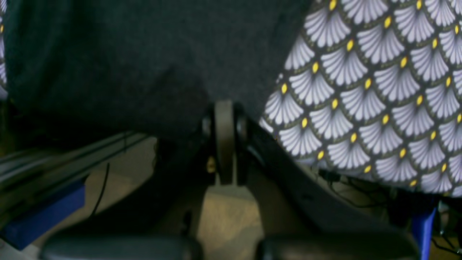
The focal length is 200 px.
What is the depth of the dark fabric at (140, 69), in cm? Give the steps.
Actual size ≈ 20.8 cm
Edges: (7, 69), (280, 69)
Size in the image = 280 - 7 = 273 px
Depth = focal length * actual size / size in the image = 200 * 20.8 / 273 = 15.2 cm
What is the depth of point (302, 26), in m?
0.132
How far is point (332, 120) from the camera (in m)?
0.145
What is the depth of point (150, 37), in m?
0.137
